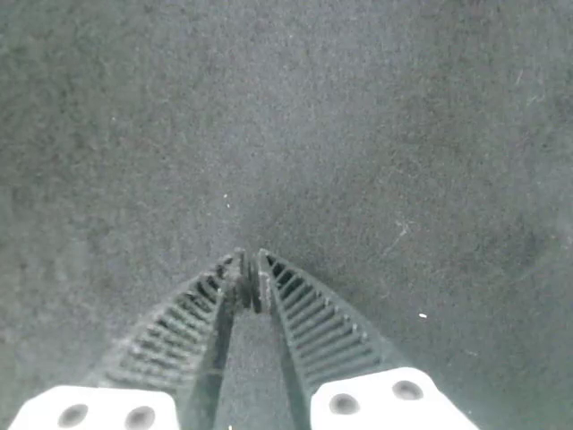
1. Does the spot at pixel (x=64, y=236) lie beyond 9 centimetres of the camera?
yes
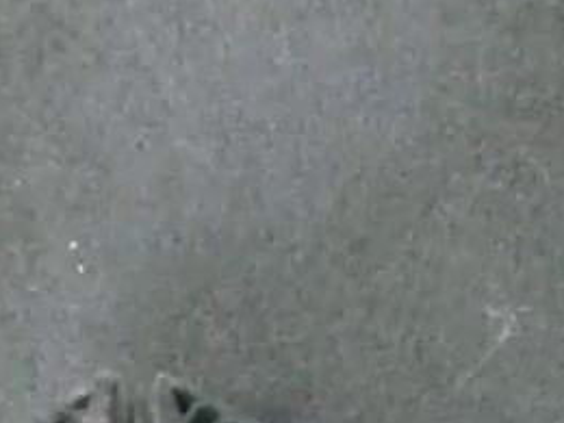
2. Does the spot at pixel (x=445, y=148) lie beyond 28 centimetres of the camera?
no
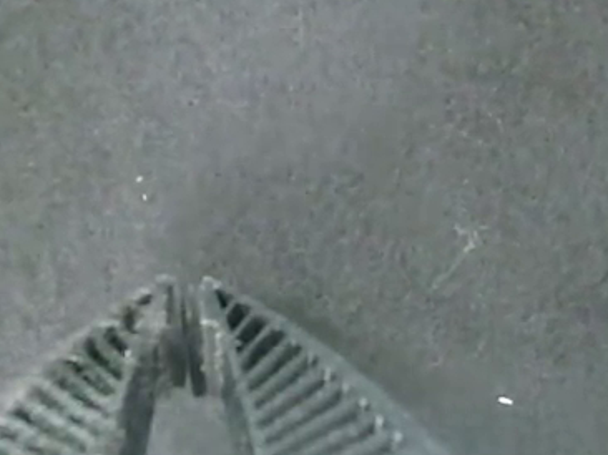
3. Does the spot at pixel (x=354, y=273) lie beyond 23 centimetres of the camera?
no
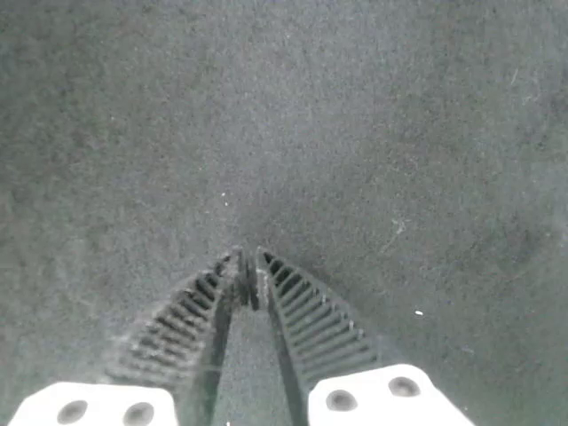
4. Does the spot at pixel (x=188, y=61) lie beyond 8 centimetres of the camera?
yes
